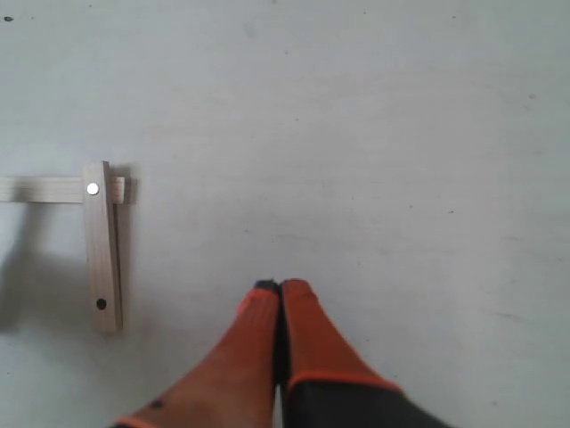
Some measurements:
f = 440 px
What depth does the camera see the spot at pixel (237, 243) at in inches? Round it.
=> 11 in
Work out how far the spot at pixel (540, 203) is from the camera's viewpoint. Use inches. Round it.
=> 9 in
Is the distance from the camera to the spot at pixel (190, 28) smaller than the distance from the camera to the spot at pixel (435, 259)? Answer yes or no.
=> no
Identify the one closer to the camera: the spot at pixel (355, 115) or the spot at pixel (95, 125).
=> the spot at pixel (355, 115)
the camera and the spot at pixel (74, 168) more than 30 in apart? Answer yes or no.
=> no
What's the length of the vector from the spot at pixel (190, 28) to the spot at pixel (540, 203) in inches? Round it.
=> 10 in
